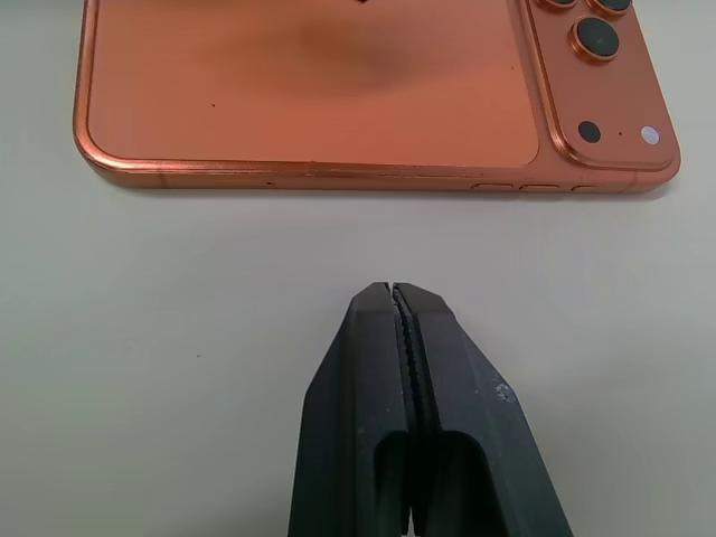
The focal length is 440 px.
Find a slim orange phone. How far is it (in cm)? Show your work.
Location: (530, 95)
Endpoints: (76, 96), (661, 96)
Size in pixels = 661 - 76 = 585 px
Physical size ≈ 17.1 cm
Distance from the camera = focal length * physical size / size in pixels = 440 * 17.1 / 585 = 12.9 cm
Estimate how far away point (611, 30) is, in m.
0.144
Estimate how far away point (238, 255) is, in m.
0.105
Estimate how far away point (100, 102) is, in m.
0.104
